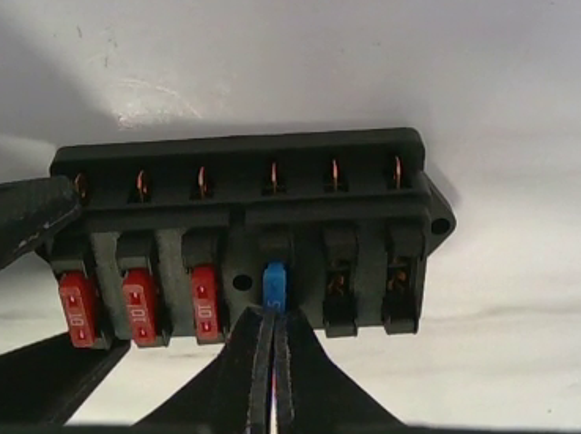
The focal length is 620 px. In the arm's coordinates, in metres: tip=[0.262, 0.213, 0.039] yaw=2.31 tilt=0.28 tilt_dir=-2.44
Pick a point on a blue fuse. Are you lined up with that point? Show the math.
Blue fuse: at (274, 277)
Spot straight below the gripper: (263, 245)
Gap right in the picture ≈ 0.003 m
Gap up in the picture ≈ 0.012 m, after correcting for the viewing angle (in raw pixels, the point is below the landing spot)
Picture right, in the arm's axes = (cos(yaw), sin(yaw)) = (cos(2.31), sin(2.31)) = (-0.674, 0.739)
Picture up, in the arm's axes = (-sin(yaw), cos(yaw)) = (-0.739, -0.674)
Move = gap right × picture right + gap up × picture up = 0.003 × (-0.674, 0.739) + 0.012 × (-0.739, -0.674) = (-0.011, -0.006) m
Target = tip + move = (0.262, 0.213) + (-0.011, -0.006) = (0.251, 0.207) m
Distance to move = √((-0.011)² + (-0.006)²) = 0.013 m
Lined up (within 0.02 m)? 0.013 < 0.02, so yes
